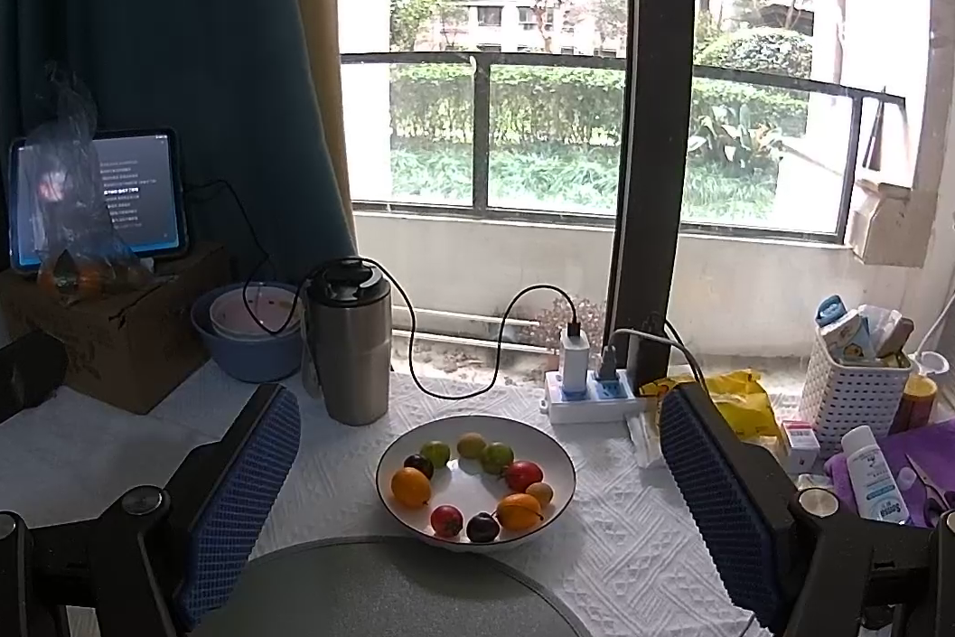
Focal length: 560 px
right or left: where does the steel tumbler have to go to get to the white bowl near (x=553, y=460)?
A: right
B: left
A
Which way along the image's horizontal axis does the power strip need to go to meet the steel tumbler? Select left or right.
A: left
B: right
A
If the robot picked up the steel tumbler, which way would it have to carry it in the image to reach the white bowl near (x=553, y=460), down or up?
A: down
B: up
A
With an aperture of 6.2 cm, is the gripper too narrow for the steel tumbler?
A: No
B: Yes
B
